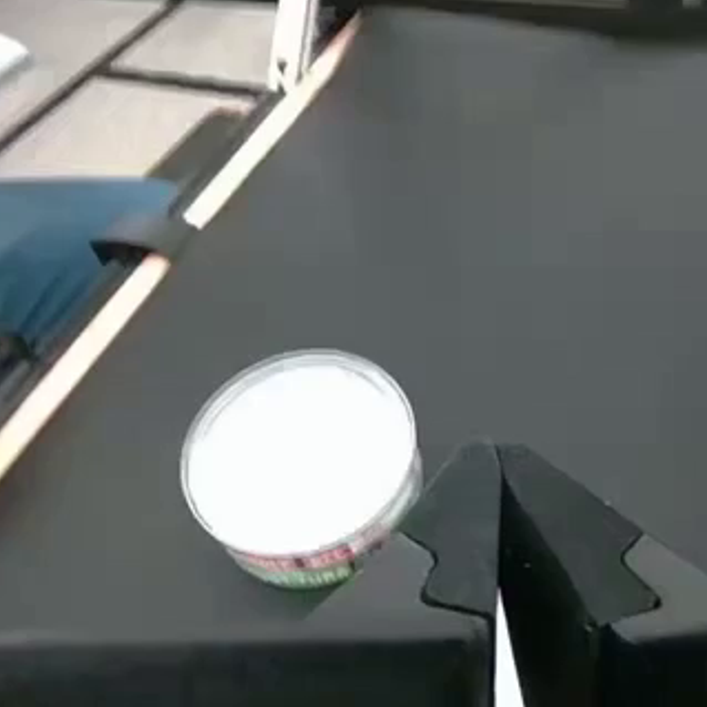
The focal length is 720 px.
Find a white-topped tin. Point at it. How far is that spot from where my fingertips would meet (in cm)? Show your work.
Where the fingertips would meet: pixel (498, 472), depth ≈ 10.9 cm
White-topped tin: pixel (300, 459), depth ≈ 25.9 cm
Forward = object depth − fingertip depth = 25.9 − 10.9 = 15.0 cm
Right of the fingertips ≈ -5.7 cm
Down from the fingertips ≈ 2.1 cm
Total distance = √(forward² + right² + down²) = √(15.0² + (-5.7)² + 2.1²) = 16.2 cm
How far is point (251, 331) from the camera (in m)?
0.345
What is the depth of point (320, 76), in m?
0.488
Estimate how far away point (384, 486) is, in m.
0.247
